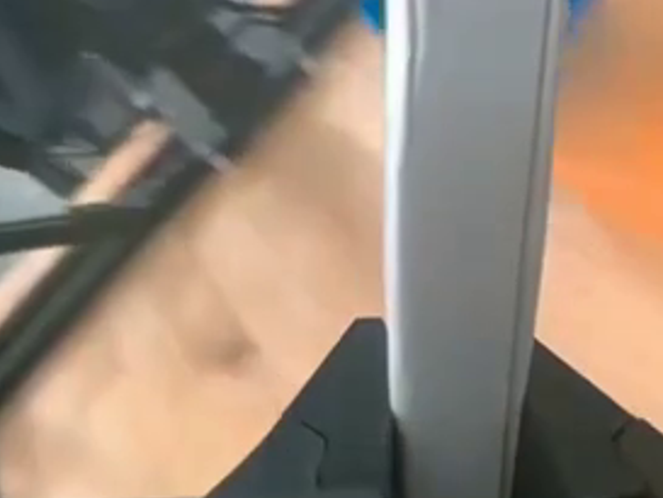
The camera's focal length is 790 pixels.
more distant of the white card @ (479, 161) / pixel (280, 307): Pixel (280, 307)
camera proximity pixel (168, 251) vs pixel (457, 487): Pixel (457, 487)
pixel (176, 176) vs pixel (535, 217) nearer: Pixel (535, 217)
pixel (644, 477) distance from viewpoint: 0.06 metres
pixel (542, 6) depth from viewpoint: 0.06 metres
